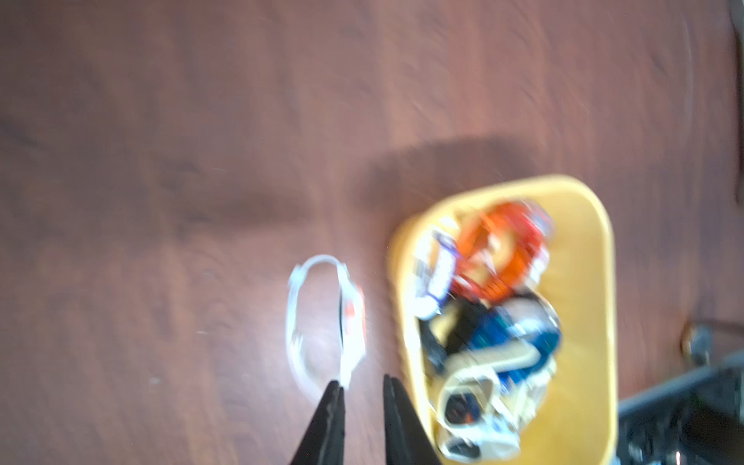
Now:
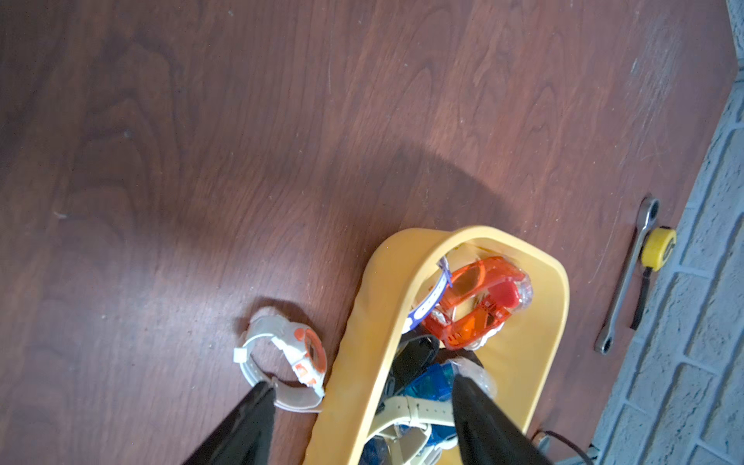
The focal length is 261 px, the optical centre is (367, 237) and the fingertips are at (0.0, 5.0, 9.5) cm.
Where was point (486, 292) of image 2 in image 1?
[512, 232]
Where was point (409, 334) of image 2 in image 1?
[442, 303]
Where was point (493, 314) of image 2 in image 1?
[529, 247]
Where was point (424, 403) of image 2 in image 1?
[481, 353]
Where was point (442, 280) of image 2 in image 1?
[441, 254]
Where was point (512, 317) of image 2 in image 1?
[549, 241]
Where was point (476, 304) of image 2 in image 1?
[514, 243]
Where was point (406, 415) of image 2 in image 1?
[465, 368]
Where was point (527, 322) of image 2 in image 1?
[571, 238]
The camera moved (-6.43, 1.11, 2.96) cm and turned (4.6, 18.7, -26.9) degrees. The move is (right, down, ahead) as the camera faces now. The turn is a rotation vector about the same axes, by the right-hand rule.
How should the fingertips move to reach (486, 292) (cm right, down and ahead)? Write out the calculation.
Match in image 1: (512, 232)
Lens distortion: small
Corrected for the turn = (512, 232) rotated by (-4.6, -18.7, 26.9) degrees = (402, 293)
Shift in x = 402 - 486 = -84 px
Pixels from centre = 402 - 367 = 35 px
Depth = (focal length * move right - pixels from centre * move ahead) / shift = (261 * (-6.43) - 35 * 2.96) / (-84) = (-1678.23 - 103.6) / (-84) = -1781.83 / (-84) = 21.2 cm
Right of the camera ≈ 9.7 cm
Down from the camera ≈ 4.2 cm
Offset = (right, down, depth) - fingertips = (9.7, 4.2, 21.2) - (0.0, 5.0, 9.5) = (9.7, -0.8, 11.7) cm
If I closed now, would that point be between the fingertips? no
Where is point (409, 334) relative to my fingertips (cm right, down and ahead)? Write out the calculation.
Match in image 1: (442, 303)
Lens distortion: small
Corrected for the turn = (442, 303) rotated by (-4.6, -18.7, 26.9) degrees = (316, 331)
Shift in x = 316 - 409 = -93 px
Pixels from centre = 316 - 367 = -51 px
Depth = (focal length * move right - pixels from centre * move ahead) / shift = (261 * (-6.43) - (-51) * 2.96) / (-93) = (-1678.23 - (-150.96)) / (-93) = -1527.27 / (-93) = 16.4 cm
Right of the camera ≈ 2.6 cm
Down from the camera ≈ 5.7 cm
Offset = (right, down, depth) - fingertips = (2.6, 5.7, 16.4) - (0.0, 5.0, 9.5) = (2.6, 0.7, 6.9) cm
If I closed now, would that point be between the fingertips? no
